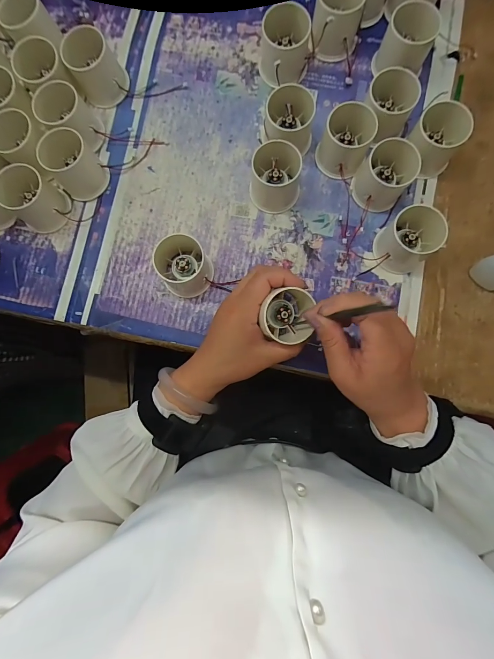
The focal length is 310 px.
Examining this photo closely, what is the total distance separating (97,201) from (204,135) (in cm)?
14.9

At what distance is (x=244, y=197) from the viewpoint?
0.366 m

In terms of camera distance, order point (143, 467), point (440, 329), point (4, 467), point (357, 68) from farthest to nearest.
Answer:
point (4, 467)
point (357, 68)
point (440, 329)
point (143, 467)

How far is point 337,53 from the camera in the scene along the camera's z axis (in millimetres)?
360

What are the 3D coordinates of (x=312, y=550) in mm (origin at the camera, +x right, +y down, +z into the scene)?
(41, 136, 194)

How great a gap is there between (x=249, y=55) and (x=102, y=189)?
0.781 feet

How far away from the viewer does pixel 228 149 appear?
14.74 inches

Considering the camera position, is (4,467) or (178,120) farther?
(4,467)

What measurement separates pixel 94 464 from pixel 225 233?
270 millimetres

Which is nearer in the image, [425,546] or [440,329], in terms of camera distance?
[425,546]

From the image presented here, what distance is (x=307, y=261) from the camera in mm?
354

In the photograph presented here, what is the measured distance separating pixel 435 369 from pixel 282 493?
0.216 m

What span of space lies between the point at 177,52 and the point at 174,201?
18.5cm

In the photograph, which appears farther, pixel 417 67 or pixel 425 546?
pixel 417 67

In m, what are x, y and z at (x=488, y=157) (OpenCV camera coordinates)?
(0.273, -0.194, 0.355)

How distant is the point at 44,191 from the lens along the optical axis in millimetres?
352

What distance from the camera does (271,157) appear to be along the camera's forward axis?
34.5cm

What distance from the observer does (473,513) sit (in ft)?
0.868

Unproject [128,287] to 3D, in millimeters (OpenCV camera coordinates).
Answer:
(-134, -47, 357)

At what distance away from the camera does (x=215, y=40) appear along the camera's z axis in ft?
1.248

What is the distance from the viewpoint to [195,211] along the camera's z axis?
0.366 meters

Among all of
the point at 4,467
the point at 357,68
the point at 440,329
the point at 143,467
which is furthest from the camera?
the point at 4,467

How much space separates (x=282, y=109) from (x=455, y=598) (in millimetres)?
440
